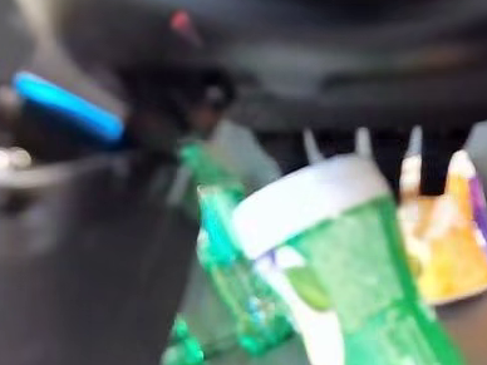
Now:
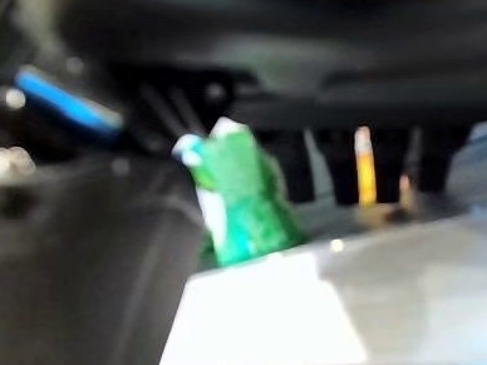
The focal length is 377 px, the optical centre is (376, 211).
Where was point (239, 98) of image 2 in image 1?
on the gripper
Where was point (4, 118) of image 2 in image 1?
on the gripper
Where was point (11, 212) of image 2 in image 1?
on the gripper
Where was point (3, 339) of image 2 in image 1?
on the gripper
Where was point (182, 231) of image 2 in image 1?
on the gripper
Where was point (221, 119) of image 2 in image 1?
on the gripper
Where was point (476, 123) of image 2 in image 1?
on the gripper
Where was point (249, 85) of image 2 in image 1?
on the gripper
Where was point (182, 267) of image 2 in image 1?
on the gripper
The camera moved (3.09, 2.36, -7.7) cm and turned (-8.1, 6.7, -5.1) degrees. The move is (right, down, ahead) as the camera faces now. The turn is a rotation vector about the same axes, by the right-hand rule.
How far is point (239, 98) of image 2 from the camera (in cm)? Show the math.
Match in image 1: it moves with the camera, so can't triangulate
Estimated depth ~ 7.0 cm
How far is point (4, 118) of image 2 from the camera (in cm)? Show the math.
Match in image 1: it moves with the camera, so can't triangulate
Estimated depth ~ 5.2 cm
